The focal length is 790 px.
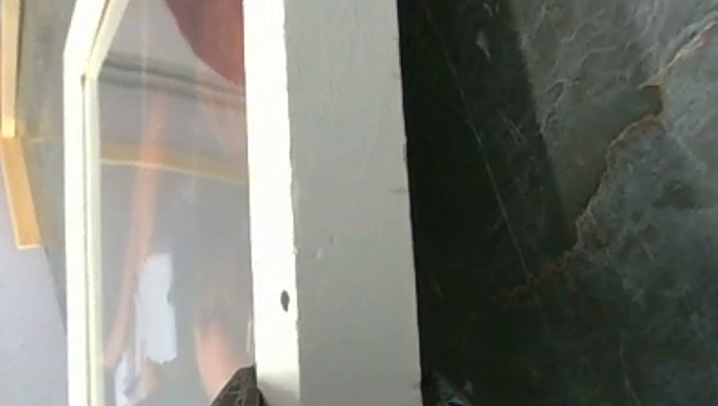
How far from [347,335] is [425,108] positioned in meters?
0.08

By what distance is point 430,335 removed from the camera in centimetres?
19.0

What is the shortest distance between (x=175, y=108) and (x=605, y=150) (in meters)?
0.19

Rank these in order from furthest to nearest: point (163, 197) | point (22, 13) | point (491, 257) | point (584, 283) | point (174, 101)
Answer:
point (22, 13), point (163, 197), point (174, 101), point (491, 257), point (584, 283)

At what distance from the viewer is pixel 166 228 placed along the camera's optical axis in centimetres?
30.8

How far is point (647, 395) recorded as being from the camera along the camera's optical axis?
0.434 ft

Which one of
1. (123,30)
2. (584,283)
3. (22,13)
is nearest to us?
(584,283)

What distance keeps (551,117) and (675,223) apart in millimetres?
32

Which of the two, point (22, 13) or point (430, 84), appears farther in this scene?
point (22, 13)

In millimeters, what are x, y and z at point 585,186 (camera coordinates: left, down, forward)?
(-40, -3, 140)

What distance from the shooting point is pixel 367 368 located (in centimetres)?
11.3

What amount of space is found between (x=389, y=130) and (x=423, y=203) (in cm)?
6.3

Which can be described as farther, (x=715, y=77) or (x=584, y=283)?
(x=584, y=283)

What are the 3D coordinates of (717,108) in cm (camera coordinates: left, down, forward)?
(-5.2, -1.3, 11.6)

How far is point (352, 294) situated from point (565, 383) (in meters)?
0.06

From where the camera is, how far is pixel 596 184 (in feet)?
0.45

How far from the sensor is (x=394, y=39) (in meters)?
0.13

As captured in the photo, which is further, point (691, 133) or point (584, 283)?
point (584, 283)

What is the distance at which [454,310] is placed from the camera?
0.592 feet

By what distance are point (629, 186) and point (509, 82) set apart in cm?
3.5

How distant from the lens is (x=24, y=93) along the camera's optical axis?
0.76 metres

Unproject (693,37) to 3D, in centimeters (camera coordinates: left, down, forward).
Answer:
(-4.9, -2.4, 11.8)

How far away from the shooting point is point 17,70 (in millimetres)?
778
